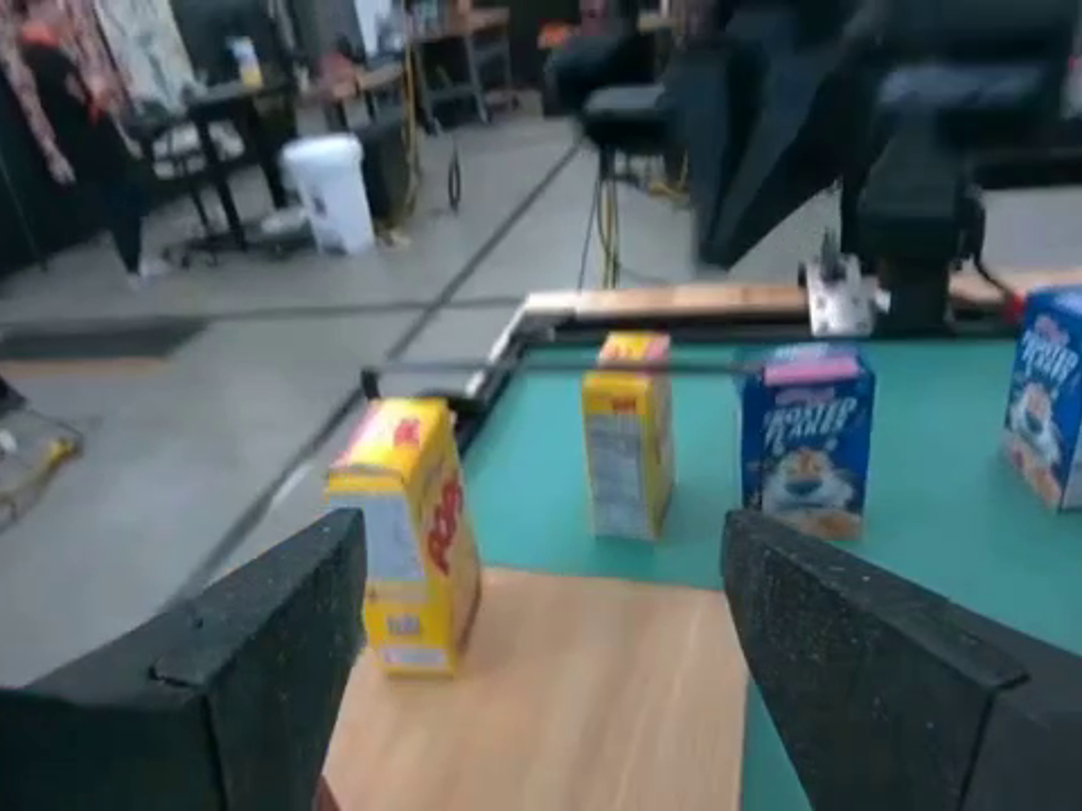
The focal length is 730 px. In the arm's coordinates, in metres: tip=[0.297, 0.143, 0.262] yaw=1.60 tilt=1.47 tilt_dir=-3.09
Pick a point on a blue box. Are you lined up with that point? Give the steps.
Blue box: at (805, 397)
Spot straight below the gripper: below the image
Offset right in the image ≈ 0.149 m
Offset up in the image ≈ 0.286 m
Image right, in the arm's axes = (cos(yaw), sin(yaw)) = (cos(1.60), sin(1.60)) = (-0.029, 1.000)
Image up, in the arm's axes = (-sin(yaw), cos(yaw)) = (-1.000, -0.029)
Move = offset right × image right + offset up × image up = 0.149 × (-0.029, 1.000) + 0.286 × (-1.000, -0.029) = (-0.290, 0.141) m
Goal = tip + move = (0.297, 0.143) + (-0.290, 0.141) = (0.007, 0.284) m
Distance to move = √((-0.290)² + 0.141²) = 0.322 m
Lined up (within 0.02 m)? 0.322 ≥ 0.02, so no
